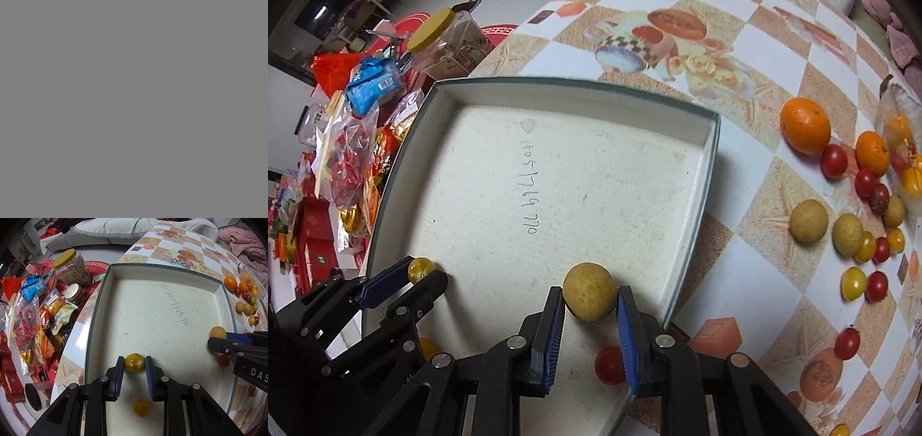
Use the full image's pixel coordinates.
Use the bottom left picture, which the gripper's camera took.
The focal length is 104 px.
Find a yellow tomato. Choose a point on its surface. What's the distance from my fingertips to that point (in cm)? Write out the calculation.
Where the fingertips would meet: pixel (134, 359), depth ≈ 13.1 cm
Yellow tomato: pixel (135, 364), depth ≈ 11.1 cm
Forward = object depth - fingertip depth = 11.1 - 13.1 = -2.0 cm
Right of the fingertips ≈ 0.0 cm
Down from the fingertips ≈ 0.1 cm
Distance = √(forward² + right² + down²) = √((-2.0)² + 0.0² + 0.1²) = 2.0 cm
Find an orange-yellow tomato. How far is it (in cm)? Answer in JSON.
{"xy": [141, 408], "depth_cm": 9.9}
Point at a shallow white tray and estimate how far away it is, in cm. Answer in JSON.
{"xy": [100, 301], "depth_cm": 12.6}
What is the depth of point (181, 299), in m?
0.151
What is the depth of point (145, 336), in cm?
13.8
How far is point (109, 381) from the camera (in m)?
0.075
